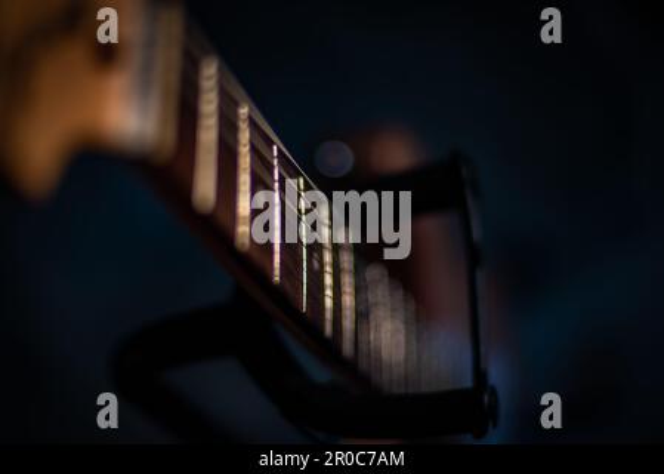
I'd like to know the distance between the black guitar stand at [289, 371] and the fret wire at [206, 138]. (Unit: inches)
5.5

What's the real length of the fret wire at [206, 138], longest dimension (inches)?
1.6

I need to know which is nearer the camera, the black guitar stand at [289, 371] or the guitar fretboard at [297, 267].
guitar fretboard

